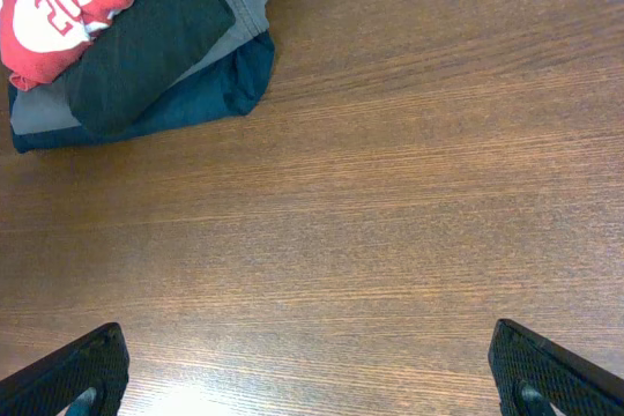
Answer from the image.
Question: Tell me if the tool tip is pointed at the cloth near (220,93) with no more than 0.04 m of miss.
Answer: no

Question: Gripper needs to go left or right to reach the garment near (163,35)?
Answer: I'd say left.

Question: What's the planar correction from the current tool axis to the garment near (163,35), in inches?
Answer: Shift 4.4 in left and 2.6 in up.

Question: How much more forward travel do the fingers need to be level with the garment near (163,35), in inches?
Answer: The garment near (163,35) is 9.4 in ahead.

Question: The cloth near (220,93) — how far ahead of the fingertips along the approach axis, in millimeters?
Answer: Roughly 275 mm.

